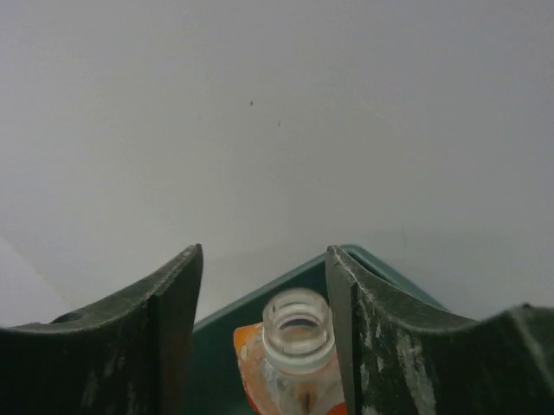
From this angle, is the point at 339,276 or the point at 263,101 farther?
the point at 263,101

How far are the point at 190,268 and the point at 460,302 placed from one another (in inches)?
12.22

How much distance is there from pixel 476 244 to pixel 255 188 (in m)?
0.211

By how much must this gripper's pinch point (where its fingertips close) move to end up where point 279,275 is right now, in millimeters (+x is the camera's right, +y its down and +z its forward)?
(5, 59, 260)

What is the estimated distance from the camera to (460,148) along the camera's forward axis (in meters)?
0.256

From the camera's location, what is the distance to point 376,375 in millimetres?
73

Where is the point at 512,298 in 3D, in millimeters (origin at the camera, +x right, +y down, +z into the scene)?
(216, 83, 311)

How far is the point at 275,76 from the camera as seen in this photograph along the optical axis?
27.7 centimetres

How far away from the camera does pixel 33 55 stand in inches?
14.03

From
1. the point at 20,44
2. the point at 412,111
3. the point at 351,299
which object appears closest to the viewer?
the point at 351,299

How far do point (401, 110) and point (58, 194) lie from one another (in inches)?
18.51

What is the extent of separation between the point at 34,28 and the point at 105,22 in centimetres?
9.4

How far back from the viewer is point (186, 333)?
0.378 ft

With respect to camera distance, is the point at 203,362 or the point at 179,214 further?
the point at 179,214

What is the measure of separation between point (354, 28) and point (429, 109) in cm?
8.0

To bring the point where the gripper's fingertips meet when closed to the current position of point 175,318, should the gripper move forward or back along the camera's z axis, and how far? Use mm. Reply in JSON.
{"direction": "back", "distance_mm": 46}

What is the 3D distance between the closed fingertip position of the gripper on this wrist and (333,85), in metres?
0.171

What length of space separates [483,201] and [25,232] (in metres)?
0.673

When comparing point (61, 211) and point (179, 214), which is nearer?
point (179, 214)

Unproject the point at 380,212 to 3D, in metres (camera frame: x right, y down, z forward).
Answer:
(0.093, 0.002, 0.312)

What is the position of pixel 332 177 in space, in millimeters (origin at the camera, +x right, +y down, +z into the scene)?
(48, -30, 310)

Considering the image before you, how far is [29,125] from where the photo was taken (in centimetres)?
42.1

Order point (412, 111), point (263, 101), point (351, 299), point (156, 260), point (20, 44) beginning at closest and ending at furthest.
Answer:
point (351, 299)
point (412, 111)
point (263, 101)
point (20, 44)
point (156, 260)

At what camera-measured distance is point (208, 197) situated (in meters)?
0.382

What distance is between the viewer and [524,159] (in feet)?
0.802

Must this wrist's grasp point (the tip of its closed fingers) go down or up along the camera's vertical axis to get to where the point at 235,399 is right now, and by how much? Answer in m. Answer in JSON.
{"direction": "down", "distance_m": 0.169}

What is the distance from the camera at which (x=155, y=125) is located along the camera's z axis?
0.352 m
